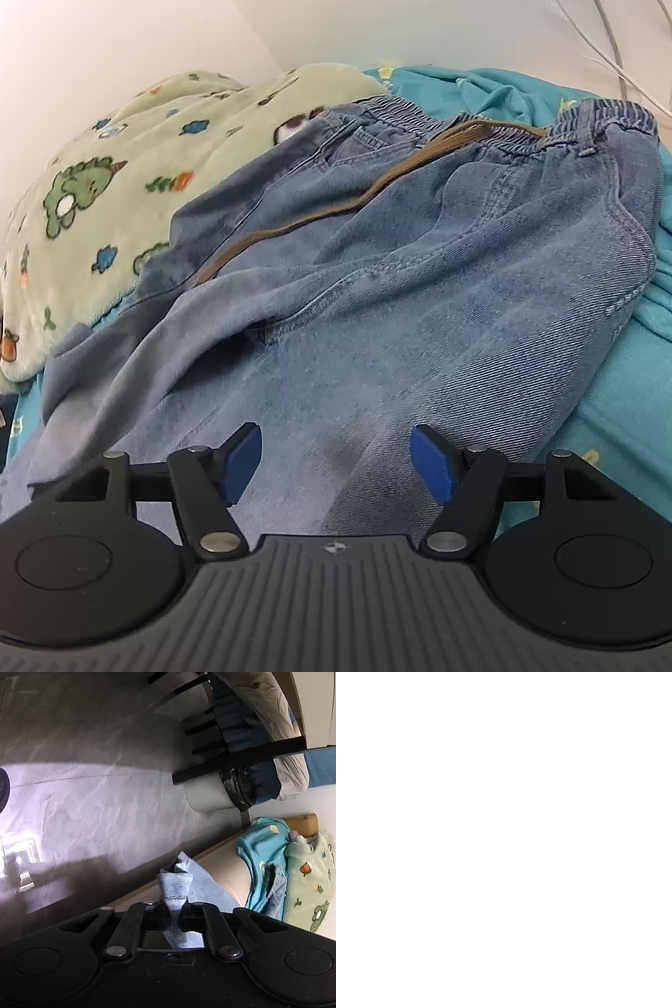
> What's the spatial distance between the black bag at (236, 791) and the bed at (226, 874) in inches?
From the black bag at (236, 791) to the bed at (226, 874) it is 17 in.
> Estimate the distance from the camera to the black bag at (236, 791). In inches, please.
Looking through the camera, the black bag at (236, 791) is about 27 in away.
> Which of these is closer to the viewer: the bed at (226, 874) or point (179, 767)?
The bed at (226, 874) and point (179, 767) differ in depth, and the closer of them is the bed at (226, 874).
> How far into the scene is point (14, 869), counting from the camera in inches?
The distance from the camera to point (14, 869) is 14 in.
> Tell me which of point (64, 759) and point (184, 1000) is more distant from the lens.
In this photo, of point (64, 759) and point (184, 1000), the more distant one is point (64, 759).
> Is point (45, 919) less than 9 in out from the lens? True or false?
false
